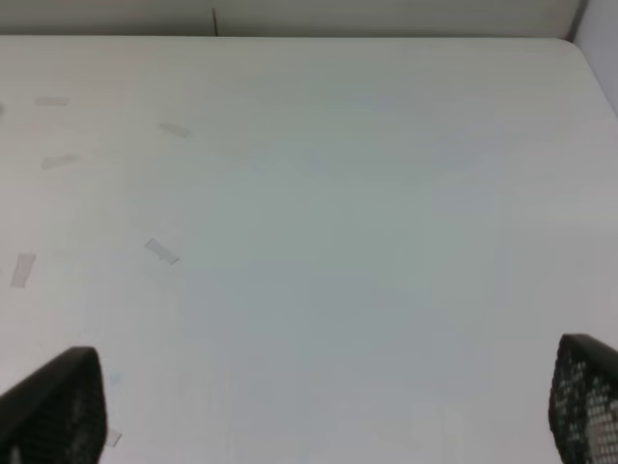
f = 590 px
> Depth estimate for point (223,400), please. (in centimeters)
38.6cm
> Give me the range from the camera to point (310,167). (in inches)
20.8in
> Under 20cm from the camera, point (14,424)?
Yes
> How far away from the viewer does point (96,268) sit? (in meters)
0.451m
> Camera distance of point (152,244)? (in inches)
18.4in
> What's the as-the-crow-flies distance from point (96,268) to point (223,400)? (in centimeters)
15.0cm
